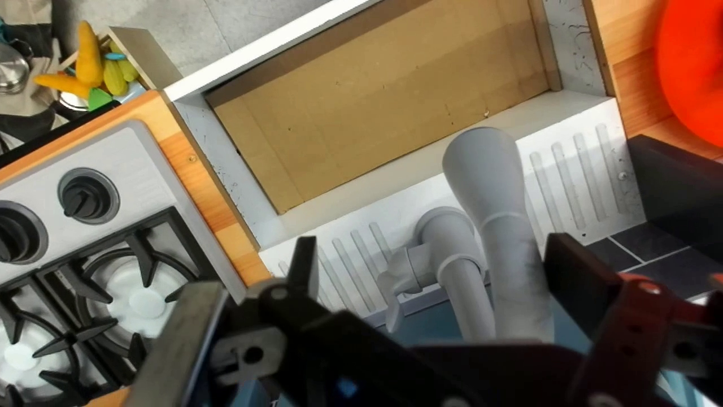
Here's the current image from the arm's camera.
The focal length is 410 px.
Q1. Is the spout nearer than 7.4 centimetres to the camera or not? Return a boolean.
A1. False

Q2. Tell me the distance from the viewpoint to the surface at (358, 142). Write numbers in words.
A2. Forty-four centimetres

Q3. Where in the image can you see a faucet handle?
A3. (398, 282)

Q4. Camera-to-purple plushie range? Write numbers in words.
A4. No purple plushie visible

